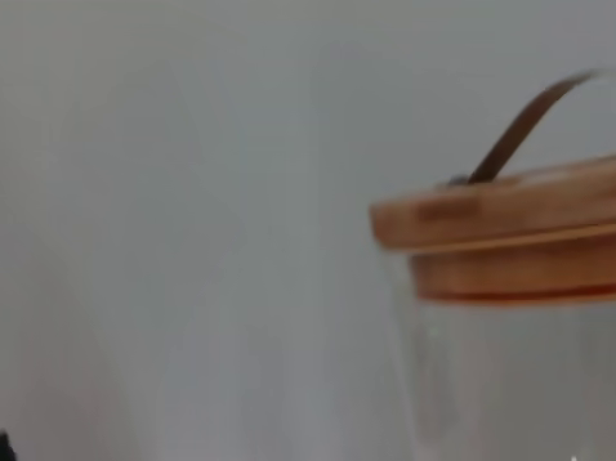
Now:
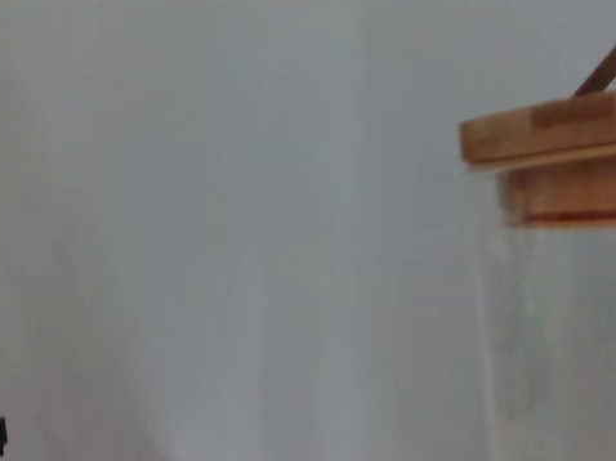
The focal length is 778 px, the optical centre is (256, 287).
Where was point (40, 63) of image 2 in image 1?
[18, 105]
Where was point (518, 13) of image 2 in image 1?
[465, 61]
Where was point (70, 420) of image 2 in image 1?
[59, 452]
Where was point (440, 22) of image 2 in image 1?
[393, 69]
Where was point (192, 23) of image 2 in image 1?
[162, 68]
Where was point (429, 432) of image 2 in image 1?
[403, 458]
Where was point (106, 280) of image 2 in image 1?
[89, 314]
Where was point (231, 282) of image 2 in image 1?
[209, 316]
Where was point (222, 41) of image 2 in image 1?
[190, 85]
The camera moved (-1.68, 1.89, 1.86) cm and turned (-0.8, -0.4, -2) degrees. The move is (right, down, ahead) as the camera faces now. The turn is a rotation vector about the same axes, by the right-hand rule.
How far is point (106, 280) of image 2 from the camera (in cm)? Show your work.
In image 1: (89, 314)
Lens distortion: small
With the camera's turn undone = (89, 314) rotated by (0.8, 0.4, 2) degrees = (94, 297)
Parallax in y = 297 - 280 = 17 px
Pixels from centre = 297 - 287 = 10 px
Depth = (focal length * move down - pixels from centre * move ahead) / parallax = (778 * 1.89 - 10 * 1.86) / 17 = (1470.42 - 18.6) / 17 = 1451.82 / 17 = 85.4 cm
